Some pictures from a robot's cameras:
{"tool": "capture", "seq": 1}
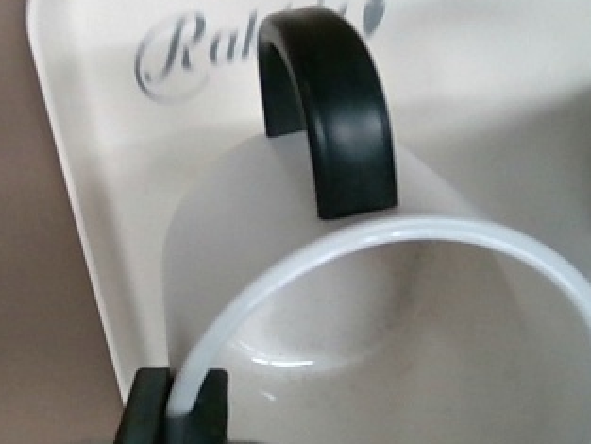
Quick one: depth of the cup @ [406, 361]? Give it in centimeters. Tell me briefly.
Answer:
Depth: 22.5 cm.
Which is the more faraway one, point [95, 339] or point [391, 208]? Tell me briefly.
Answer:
Point [95, 339] is further away.
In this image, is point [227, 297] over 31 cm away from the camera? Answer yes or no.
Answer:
no
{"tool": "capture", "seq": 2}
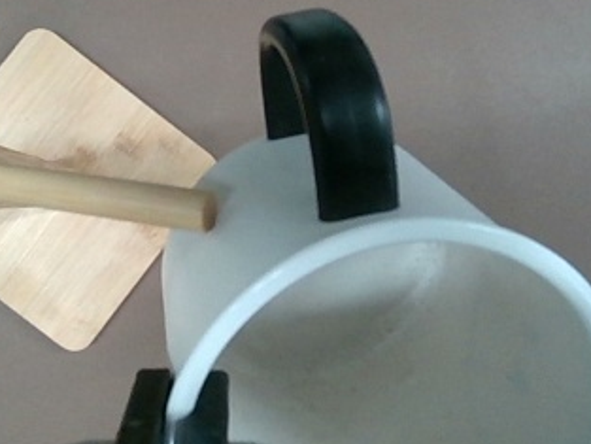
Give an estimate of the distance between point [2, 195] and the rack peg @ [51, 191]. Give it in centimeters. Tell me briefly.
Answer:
It comes to 1.3 cm.
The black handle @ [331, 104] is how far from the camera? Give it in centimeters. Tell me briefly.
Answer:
Approximately 13.7 cm.
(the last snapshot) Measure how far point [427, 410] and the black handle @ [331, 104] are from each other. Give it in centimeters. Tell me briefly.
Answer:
Looks like 10.9 cm.
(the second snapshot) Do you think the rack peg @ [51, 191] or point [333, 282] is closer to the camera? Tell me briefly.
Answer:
The rack peg @ [51, 191], it seems.
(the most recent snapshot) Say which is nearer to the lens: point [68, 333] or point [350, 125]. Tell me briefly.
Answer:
Closer: point [350, 125]
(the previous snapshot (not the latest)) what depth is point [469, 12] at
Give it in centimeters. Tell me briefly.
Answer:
About 24.6 cm.
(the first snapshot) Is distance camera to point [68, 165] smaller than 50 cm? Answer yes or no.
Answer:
yes
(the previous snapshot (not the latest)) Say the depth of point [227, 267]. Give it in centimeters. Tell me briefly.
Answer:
The depth is 14.8 cm.
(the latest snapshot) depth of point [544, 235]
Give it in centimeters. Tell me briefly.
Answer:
It's roughly 54.5 cm from the lens.
